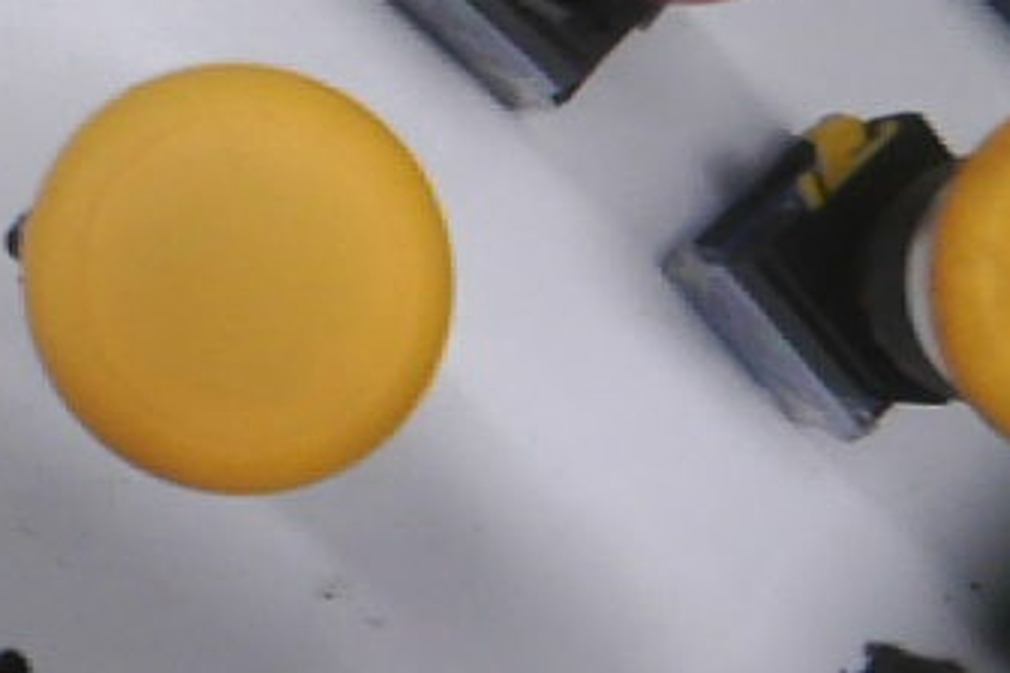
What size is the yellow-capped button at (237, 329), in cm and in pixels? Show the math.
Actual span: about 3.8 cm
Edges: (237, 67), (237, 491)
Span in pixels = 491 - 67 = 424 px
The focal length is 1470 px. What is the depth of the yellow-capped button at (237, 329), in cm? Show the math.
Depth = focal length * actual span / span in pixels = 1470 * 3.8 / 424 = 13.2 cm
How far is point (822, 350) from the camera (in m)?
0.19
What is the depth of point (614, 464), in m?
0.22
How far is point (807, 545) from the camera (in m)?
0.23
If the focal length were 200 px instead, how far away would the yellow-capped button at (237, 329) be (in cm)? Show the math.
Depth = focal length * actual span / span in pixels = 200 * 3.8 / 424 = 1.8 cm
